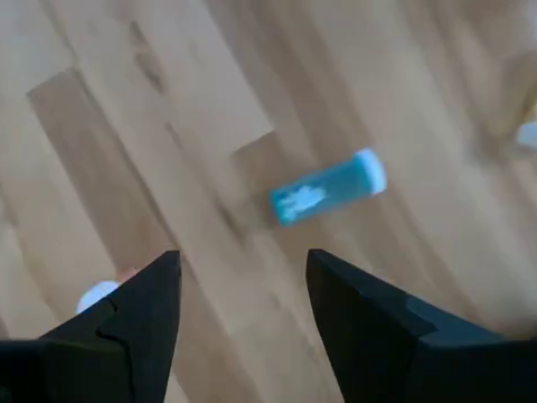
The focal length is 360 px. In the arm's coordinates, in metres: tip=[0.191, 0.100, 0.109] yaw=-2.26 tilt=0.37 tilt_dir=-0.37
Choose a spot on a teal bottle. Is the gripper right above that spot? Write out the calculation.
Teal bottle: at (326, 188)
Going straight down, the gripper lands at: (255, 229)
Error right in the picture ≈ 0.042 m
Error up in the picture ≈ 0.026 m
Picture right, in the arm's axes = (cos(yaw), sin(yaw)) = (cos(-2.26), sin(-2.26)) = (-0.636, -0.772)
Picture up, in the arm's axes = (-sin(yaw), cos(yaw)) = (0.772, -0.636)
Move = error right * picture right + error up * picture up = 0.042 * (-0.636, -0.772) + 0.026 * (0.772, -0.636) = (-0.007, -0.049) m
New position = tip + move = (0.191, 0.100) + (-0.007, -0.049) = (0.184, 0.051) m
Distance to move = sqrt((-0.007)^2 + (-0.049)^2) = 0.049 m
Lined up (within 0.02 m)? 0.049 >= 0.02, so no
